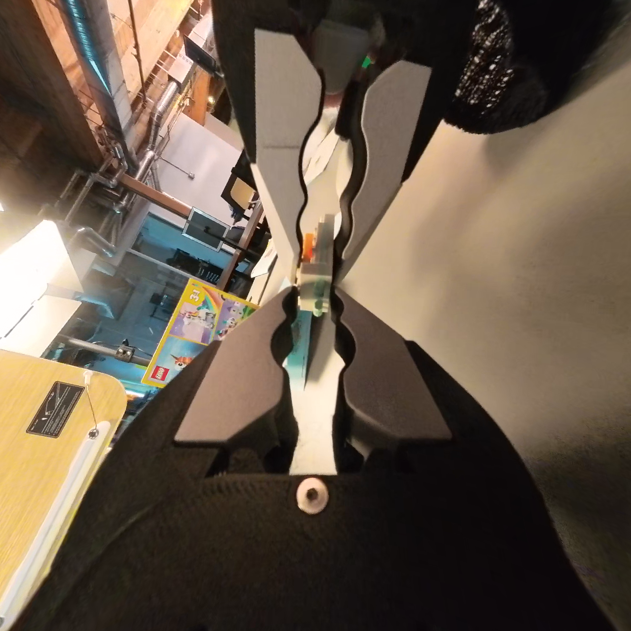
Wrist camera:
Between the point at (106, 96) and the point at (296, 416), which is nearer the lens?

point at (296, 416)

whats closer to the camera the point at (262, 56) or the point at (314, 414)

point at (262, 56)

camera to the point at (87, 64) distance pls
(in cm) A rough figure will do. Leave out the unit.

283

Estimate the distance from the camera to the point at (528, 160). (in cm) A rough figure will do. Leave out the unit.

15

